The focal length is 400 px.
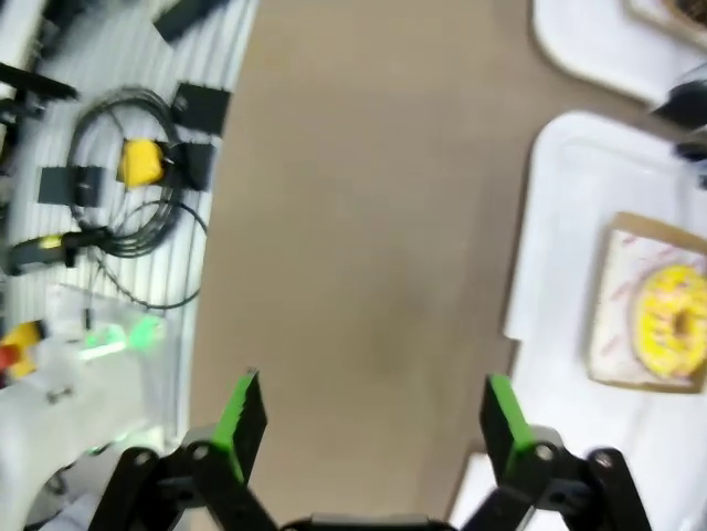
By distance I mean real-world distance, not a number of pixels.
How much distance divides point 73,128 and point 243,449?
0.620m

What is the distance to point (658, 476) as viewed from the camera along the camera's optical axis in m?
0.287

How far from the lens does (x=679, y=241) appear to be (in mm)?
263

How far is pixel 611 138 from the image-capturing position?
0.848 feet

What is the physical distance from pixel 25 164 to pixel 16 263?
6.90 inches

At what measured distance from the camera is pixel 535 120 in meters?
0.287

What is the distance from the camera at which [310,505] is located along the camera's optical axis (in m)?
0.333

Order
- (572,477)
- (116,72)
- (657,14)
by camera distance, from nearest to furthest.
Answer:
1. (572,477)
2. (657,14)
3. (116,72)

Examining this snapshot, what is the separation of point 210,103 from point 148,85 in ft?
0.403

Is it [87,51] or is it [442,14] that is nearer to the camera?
[442,14]

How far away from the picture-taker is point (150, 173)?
447 millimetres

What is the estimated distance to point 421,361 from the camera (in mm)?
311

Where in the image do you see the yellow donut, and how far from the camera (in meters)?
(671,323), 0.252 meters

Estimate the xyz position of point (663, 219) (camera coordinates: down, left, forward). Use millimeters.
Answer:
(-48, -265, 276)

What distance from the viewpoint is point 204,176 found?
1.533 ft

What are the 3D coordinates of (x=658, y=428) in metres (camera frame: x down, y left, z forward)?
(0.147, -0.286, 0.285)

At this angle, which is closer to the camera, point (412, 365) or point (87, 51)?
point (412, 365)

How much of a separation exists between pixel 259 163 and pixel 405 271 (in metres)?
0.148
